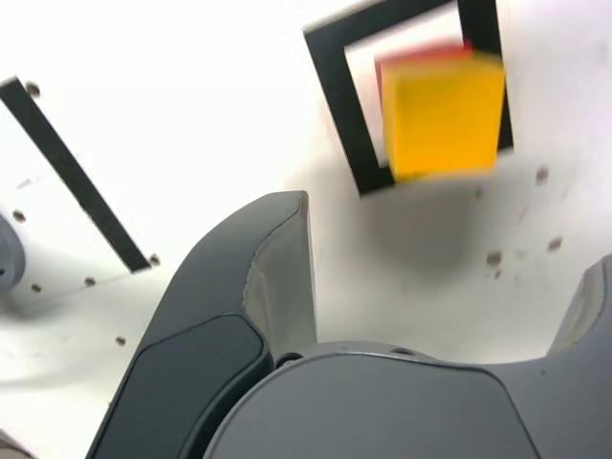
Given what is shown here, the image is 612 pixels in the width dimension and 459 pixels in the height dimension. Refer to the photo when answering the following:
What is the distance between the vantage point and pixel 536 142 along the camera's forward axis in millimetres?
223

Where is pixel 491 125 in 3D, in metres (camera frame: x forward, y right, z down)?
(0.142, 0.073, -0.040)

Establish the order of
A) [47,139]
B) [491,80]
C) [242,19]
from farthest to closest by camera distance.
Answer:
1. [47,139]
2. [242,19]
3. [491,80]

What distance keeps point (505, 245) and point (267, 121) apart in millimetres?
183

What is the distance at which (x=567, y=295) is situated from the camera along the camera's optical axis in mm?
276

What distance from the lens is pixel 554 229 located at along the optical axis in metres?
0.250

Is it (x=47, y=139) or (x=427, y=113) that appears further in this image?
(x=47, y=139)

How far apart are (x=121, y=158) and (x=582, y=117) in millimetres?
285

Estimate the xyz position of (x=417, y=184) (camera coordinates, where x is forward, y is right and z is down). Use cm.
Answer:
(24.2, 7.4, -3.0)

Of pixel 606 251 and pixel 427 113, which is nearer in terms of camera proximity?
pixel 427 113

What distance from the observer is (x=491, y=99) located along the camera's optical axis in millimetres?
138

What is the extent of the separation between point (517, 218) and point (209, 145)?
209mm

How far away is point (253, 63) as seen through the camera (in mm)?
213

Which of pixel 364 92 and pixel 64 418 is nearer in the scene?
pixel 364 92

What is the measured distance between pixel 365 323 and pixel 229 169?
163mm

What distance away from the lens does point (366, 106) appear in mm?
220

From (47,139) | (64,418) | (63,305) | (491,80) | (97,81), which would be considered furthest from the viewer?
(64,418)

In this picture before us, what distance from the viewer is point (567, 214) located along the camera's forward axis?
0.244 metres

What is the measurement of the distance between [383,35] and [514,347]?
0.861ft

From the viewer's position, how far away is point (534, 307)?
0.284 meters

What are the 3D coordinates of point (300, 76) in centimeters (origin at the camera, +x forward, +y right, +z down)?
(21.5, -0.1, -8.9)

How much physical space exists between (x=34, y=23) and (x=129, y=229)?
136 mm

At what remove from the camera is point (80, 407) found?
39.3 cm
